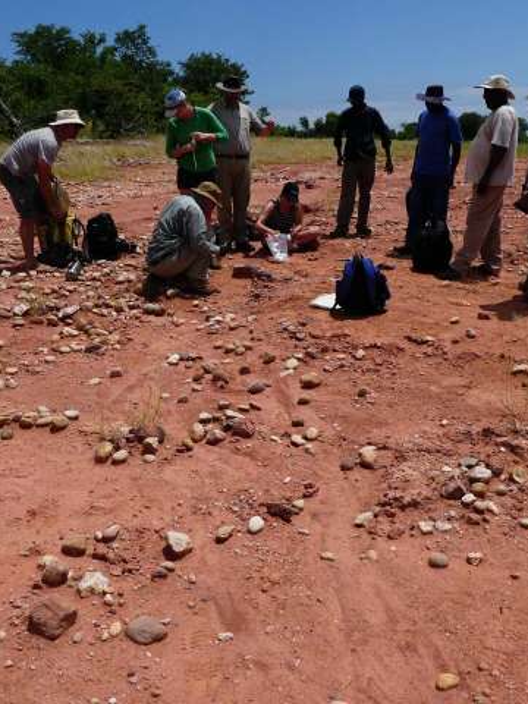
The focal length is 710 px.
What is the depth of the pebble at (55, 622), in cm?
272.1
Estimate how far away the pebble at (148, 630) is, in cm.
271.3
